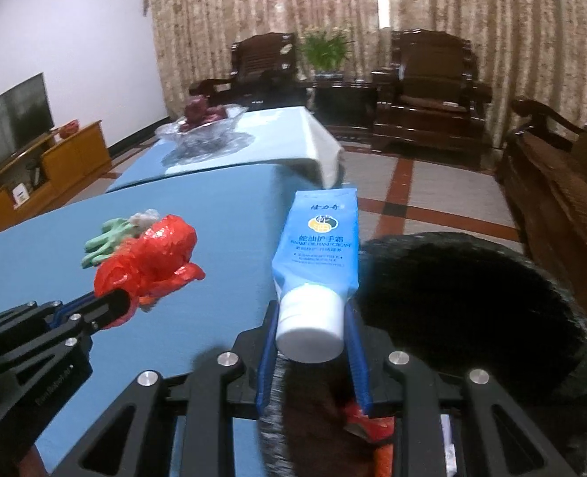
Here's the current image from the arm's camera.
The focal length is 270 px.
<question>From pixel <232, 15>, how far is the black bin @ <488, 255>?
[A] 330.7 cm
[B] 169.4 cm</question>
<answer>A</answer>
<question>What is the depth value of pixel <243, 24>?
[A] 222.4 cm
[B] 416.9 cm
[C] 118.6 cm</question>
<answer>A</answer>
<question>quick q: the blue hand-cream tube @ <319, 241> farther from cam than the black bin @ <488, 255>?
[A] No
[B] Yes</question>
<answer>A</answer>
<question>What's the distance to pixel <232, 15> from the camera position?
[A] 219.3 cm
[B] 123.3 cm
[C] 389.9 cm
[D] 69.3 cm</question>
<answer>A</answer>
